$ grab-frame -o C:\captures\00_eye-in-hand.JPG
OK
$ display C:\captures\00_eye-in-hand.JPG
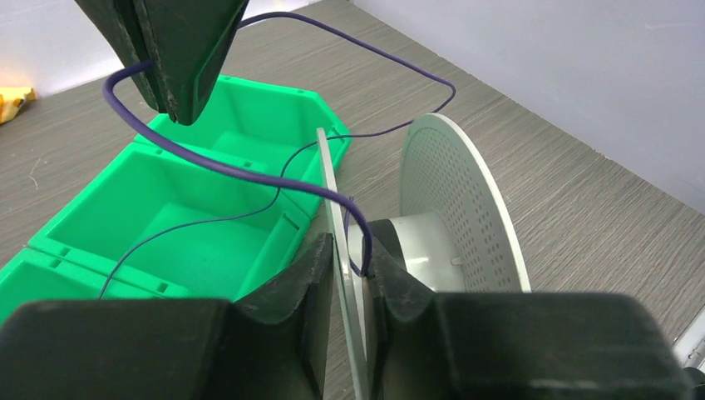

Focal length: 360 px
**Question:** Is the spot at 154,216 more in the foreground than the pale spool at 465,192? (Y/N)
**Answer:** N

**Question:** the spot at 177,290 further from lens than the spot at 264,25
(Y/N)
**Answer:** N

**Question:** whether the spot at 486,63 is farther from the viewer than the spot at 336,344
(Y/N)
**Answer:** Y

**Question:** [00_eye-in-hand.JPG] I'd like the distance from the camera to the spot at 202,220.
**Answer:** The depth is 37.3 cm.

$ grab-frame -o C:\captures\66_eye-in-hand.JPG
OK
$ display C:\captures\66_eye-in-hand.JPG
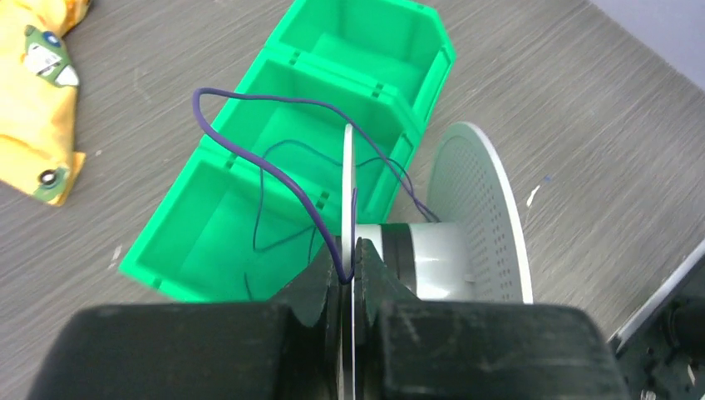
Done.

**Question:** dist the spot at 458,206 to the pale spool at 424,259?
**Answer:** It's about 3.4 cm.

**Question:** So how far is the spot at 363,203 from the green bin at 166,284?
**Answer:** approx 19.9 cm

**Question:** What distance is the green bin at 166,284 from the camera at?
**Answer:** Somewhere near 27.8 cm.

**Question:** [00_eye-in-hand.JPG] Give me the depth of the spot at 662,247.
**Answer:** I'd estimate 34.6 cm.

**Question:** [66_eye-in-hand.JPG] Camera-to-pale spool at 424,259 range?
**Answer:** The camera is 18.6 cm from the pale spool at 424,259.

